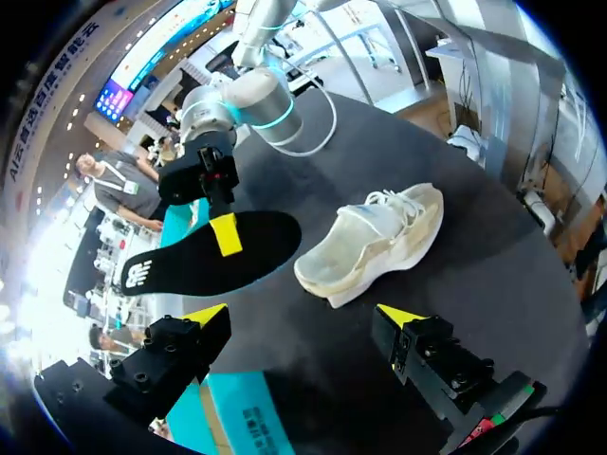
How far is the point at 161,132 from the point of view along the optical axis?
475.3cm

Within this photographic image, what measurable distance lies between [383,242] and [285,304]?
0.255 m

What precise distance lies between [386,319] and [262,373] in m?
0.399

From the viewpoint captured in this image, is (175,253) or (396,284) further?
(396,284)

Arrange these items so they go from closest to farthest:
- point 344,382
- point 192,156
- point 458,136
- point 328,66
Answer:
point 192,156
point 344,382
point 458,136
point 328,66

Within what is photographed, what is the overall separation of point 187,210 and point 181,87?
6.354 meters

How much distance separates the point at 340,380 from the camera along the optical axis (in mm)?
278

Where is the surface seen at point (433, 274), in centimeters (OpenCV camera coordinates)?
(22.2, 7.1, 27.9)

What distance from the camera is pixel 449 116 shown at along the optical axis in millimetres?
1165

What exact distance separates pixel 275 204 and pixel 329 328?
1.231 ft

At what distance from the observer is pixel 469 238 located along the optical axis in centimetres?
26.1

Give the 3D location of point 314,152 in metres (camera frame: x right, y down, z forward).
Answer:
(0.040, -0.250, 0.594)

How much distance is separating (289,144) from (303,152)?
104mm

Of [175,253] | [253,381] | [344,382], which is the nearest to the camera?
[175,253]

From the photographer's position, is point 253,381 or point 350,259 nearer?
point 350,259

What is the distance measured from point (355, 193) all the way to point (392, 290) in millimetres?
233

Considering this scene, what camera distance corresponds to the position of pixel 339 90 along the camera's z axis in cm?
218.6

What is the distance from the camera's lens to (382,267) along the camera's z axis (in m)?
0.291

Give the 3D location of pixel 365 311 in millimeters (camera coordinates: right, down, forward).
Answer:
(111, 138, 318)

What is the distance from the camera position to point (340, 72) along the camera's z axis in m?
2.471

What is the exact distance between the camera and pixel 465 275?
0.245 m

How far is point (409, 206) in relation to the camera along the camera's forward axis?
26.7 centimetres

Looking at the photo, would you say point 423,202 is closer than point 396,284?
Yes
